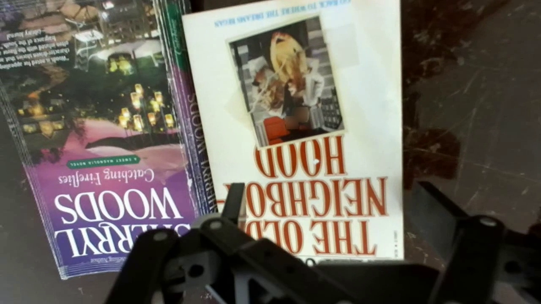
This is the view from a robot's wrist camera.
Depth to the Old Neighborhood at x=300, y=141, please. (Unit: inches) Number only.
7.3
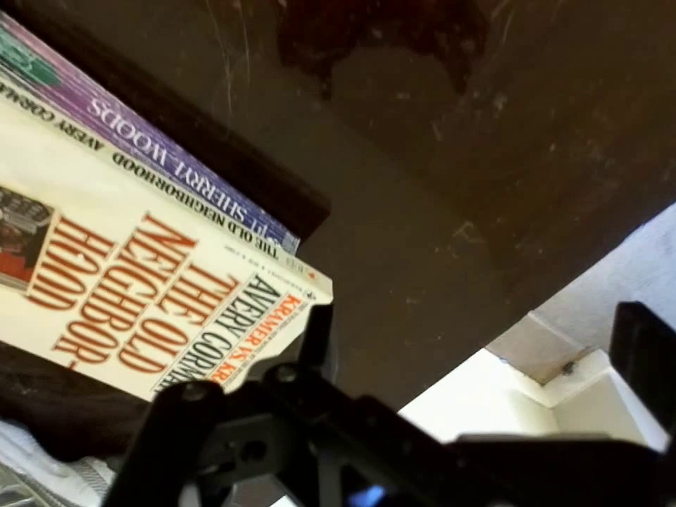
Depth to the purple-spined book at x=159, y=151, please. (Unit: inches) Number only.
9.1
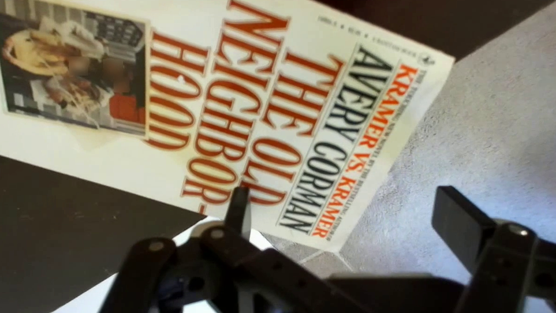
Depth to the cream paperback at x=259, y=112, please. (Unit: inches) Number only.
6.2
